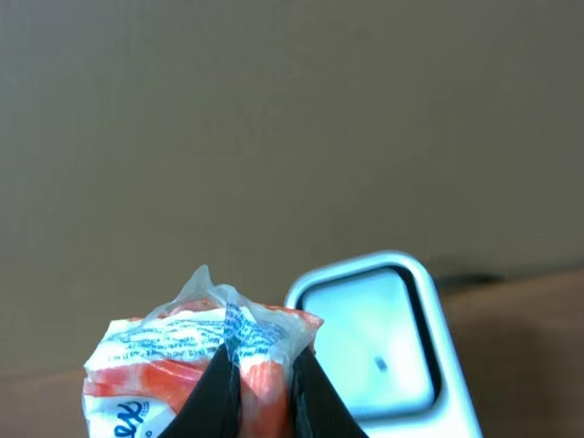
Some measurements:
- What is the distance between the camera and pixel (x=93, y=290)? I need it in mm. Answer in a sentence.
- The distance from the camera to pixel (x=93, y=290) is 372 millimetres.
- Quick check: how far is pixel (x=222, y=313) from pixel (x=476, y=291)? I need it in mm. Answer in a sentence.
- Pixel (x=222, y=313) and pixel (x=476, y=291) are 267 millimetres apart.
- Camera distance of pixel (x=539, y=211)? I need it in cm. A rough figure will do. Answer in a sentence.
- The z-distance from the camera to pixel (x=539, y=211) is 27 centimetres.
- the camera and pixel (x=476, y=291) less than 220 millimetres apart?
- No
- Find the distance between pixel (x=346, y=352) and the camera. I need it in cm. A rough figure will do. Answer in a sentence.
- In camera coordinates, pixel (x=346, y=352) has a depth of 22 centimetres.
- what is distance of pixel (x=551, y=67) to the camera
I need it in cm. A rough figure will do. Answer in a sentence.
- The depth of pixel (x=551, y=67) is 22 centimetres.
